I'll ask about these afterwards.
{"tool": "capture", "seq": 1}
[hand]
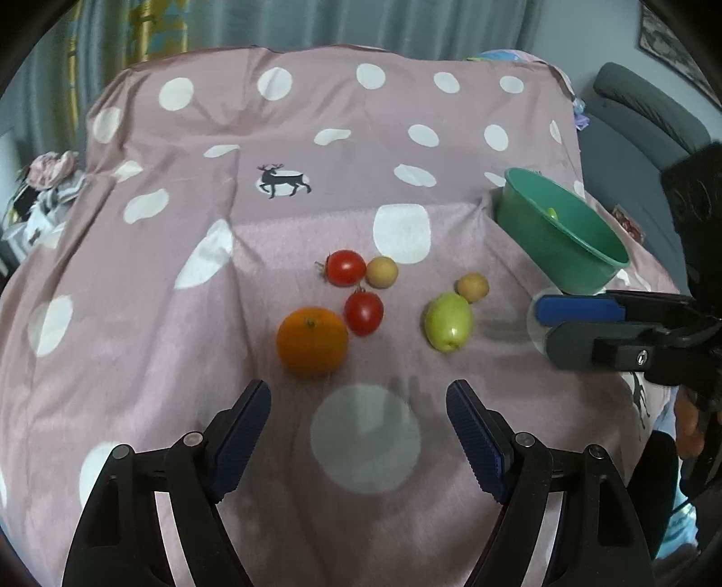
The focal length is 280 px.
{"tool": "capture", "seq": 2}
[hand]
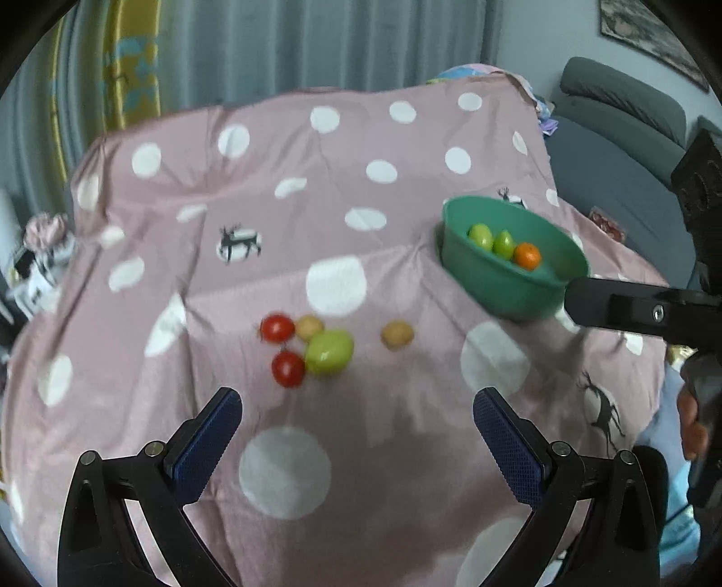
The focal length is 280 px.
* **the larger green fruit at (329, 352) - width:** 40 mm
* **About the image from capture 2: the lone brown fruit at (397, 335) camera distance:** 245 mm
